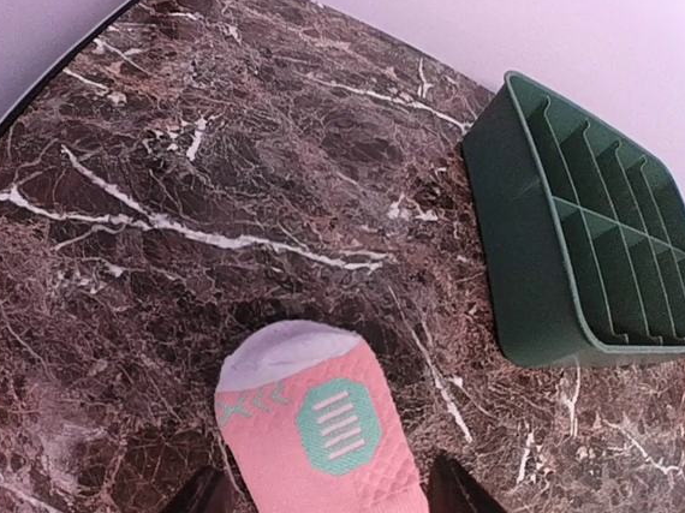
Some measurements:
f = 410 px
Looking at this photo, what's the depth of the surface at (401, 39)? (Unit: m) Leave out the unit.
0.434
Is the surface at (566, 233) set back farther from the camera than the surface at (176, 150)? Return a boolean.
True
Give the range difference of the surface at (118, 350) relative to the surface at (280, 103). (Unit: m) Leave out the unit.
-0.115
